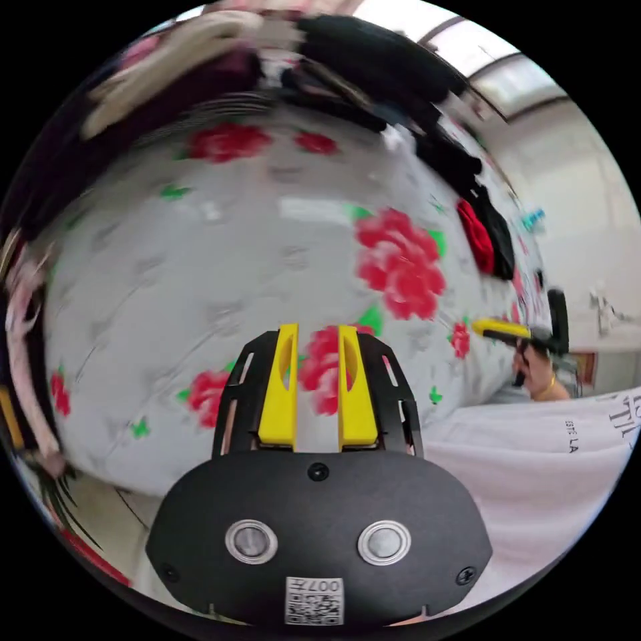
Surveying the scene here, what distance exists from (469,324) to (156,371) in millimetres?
531

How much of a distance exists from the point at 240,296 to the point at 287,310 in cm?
5.6

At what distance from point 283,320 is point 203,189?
211 millimetres

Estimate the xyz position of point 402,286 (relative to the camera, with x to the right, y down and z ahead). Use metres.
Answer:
(0.121, -0.059, 0.267)

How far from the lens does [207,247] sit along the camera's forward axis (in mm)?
186

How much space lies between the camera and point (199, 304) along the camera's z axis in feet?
0.600

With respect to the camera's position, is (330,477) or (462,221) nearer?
(330,477)

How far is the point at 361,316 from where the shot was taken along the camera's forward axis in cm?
24.0

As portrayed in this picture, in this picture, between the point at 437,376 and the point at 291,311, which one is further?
the point at 437,376

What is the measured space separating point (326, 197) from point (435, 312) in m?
0.253

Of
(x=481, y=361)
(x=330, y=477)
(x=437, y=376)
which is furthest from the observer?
(x=481, y=361)

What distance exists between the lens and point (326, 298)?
227 millimetres

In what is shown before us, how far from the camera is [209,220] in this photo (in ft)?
0.614

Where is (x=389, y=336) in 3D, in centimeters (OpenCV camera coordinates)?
(9.4, 1.6, 25.3)

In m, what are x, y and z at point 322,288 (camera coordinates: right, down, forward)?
(0.000, -0.045, 0.226)

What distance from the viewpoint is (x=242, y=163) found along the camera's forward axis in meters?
0.200

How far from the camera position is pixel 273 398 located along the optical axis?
7.3cm

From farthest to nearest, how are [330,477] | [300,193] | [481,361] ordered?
[481,361] > [300,193] > [330,477]

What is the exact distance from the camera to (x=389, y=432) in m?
0.061

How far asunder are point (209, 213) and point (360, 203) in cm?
21.9

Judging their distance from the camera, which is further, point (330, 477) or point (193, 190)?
point (193, 190)

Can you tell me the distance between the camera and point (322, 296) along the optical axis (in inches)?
8.88

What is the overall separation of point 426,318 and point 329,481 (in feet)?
0.974
